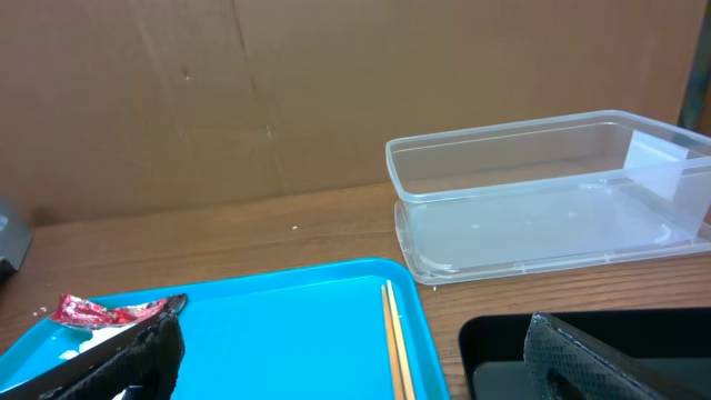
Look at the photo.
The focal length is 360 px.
Question: how far forward must the claw go to be level with the red shiny wrapper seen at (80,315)
[cm]
Answer: 21.1 centimetres

Question: From the hand camera, give the black tray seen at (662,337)'s vertical offset from the gripper centerline. [cm]
Answer: down 12.6 centimetres

Question: Is the gripper currently to the right of the red shiny wrapper, so that it must move left? Answer yes or no.
Answer: yes

Question: What lateral offset do the fingertips have to make up to be aligned with the black tray in cm?
Answer: right 22.2 centimetres

